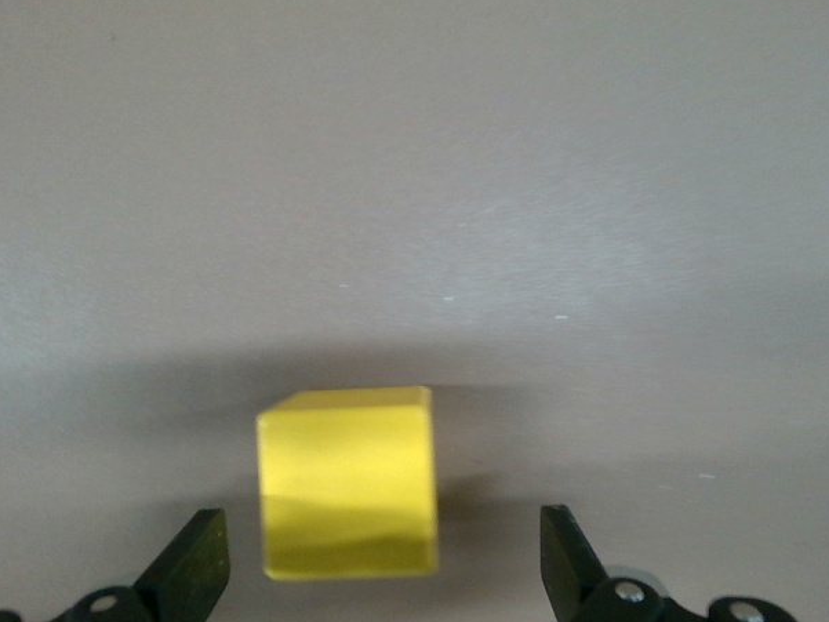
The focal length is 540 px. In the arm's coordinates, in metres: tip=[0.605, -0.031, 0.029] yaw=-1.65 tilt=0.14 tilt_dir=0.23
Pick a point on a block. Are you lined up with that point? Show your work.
Block: at (345, 484)
Going straight down, the gripper lands at: (384, 520)
Offset right in the image ≈ -0.010 m
Offset up in the image ≈ 0.013 m
Image right, in the arm's axes = (cos(yaw), sin(yaw)) = (cos(-1.65), sin(-1.65)) = (-0.079, -0.997)
Image up, in the arm's axes = (-sin(yaw), cos(yaw)) = (0.997, -0.079)
Move = offset right · image right + offset up · image up = -0.010 · (-0.079, -0.997) + 0.013 · (0.997, -0.079) = (0.014, 0.009) m
New position = tip + move = (0.605, -0.031) + (0.014, 0.009) = (0.619, -0.022) m
Distance to move = √(0.014² + 0.009²) = 0.017 m
Lined up (within 0.02 m)? 0.017 < 0.02, so yes
